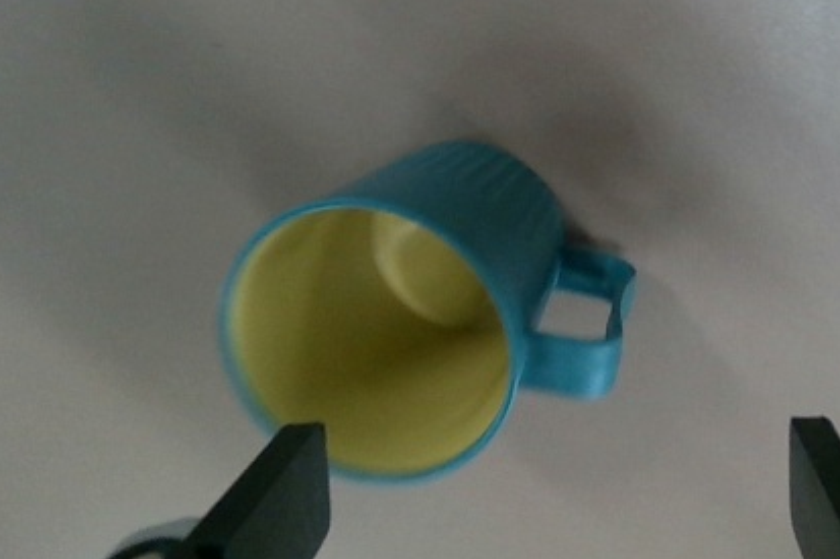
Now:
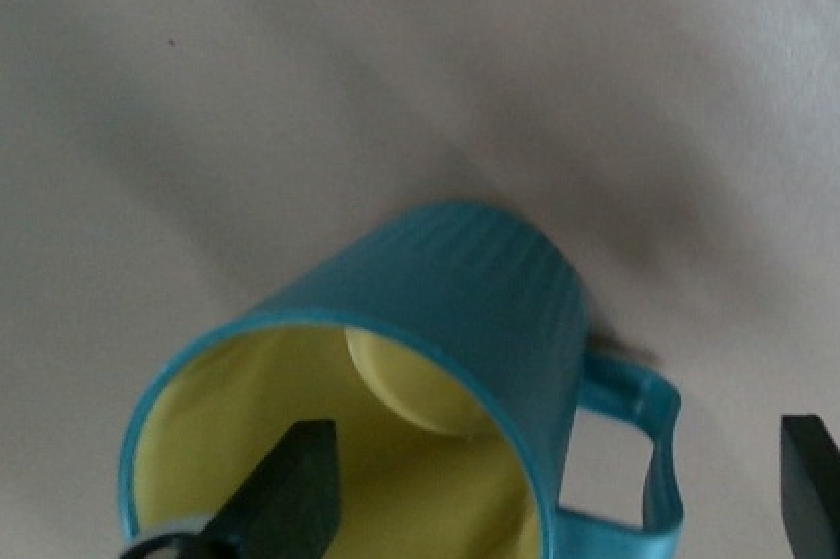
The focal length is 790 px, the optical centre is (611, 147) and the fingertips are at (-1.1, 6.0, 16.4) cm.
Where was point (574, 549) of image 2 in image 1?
[541, 359]
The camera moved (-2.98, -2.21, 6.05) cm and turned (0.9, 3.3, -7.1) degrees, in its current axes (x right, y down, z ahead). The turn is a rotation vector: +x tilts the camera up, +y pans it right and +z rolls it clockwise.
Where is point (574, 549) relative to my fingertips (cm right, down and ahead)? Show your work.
In image 1: (541, 359)
Lens distortion: small
With the camera's turn undone = (541, 359) rotated by (-0.9, -3.3, 7.1) degrees = (468, 361)
Parallax in y = 361 - 549 = -188 px
Pixels from centre = 361 - 147 = 214 px
Depth = (focal length · move down - pixels from centre · move ahead) / parallax = (790 · (-2.21) - 214 · 6.05) / (-188) = (-1745.9 - 1294.7) / (-188) = -3040.6 / (-188) = 16.2 cm
Right of the camera = (x - centre x) · depth / focal length = (574 - 611) · 16.2 / 790 = -0.8 cm
Down from the camera = (y - centre y) · depth / focal length = (549 - 147) · 16.2 / 790 = 8.2 cm
Offset = (right, down, depth) - fingertips = (-0.8, 8.2, 16.2) - (-1.1, 6.0, 16.4) = (0.3, 2.2, -0.2) cm
Between the fingers? no
